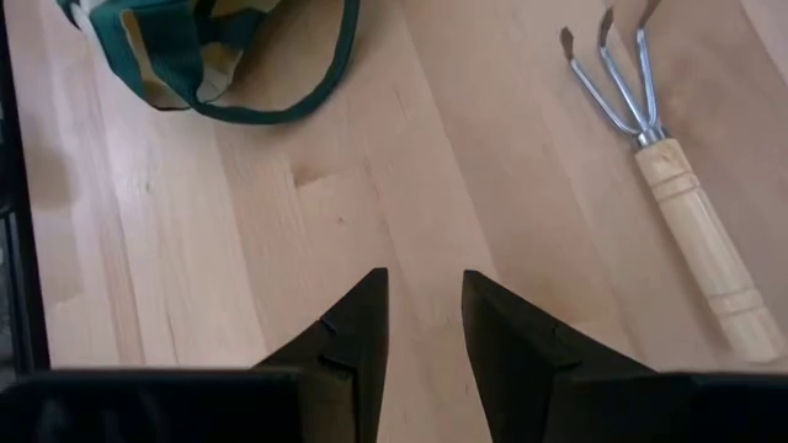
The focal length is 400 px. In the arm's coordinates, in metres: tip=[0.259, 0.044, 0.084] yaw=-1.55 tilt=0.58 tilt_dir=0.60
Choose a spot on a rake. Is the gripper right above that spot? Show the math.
Rake: at (666, 172)
Where the gripper would land: (479, 278)
Gap right in the image ≈ 0.081 m
Gap up in the image ≈ 0.046 m
Image right, in the arm's axes = (cos(yaw), sin(yaw)) = (cos(-1.55), sin(-1.55)) = (0.021, -1.000)
Image up, in the arm's axes = (-sin(yaw), cos(yaw)) = (1.000, 0.021)
Move = gap right · image right + gap up · image up = 0.081 · (0.021, -1.000) + 0.046 · (1.000, 0.021) = (0.048, -0.080) m
Target = tip + move = (0.259, 0.044) + (0.048, -0.080) = (0.307, -0.036) m
Distance to move = √(0.048² + (-0.080)²) = 0.093 m
Lined up (within 0.02 m)? 0.093 ≥ 0.02, so no
